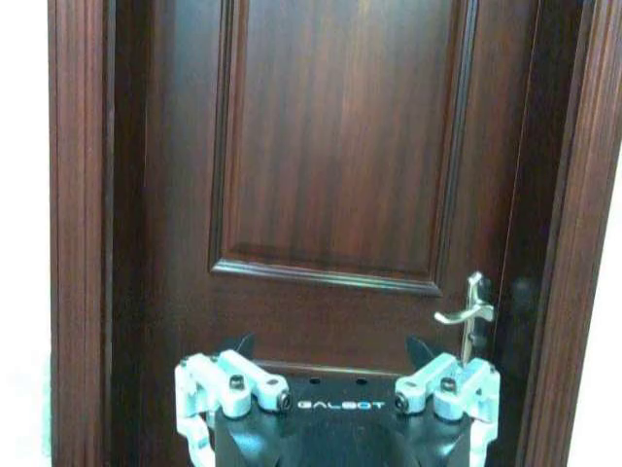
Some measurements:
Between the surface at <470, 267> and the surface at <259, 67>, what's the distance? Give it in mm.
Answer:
429 mm
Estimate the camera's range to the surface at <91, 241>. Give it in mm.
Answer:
435 mm
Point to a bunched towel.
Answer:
no bunched towel in view
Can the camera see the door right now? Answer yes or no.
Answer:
yes
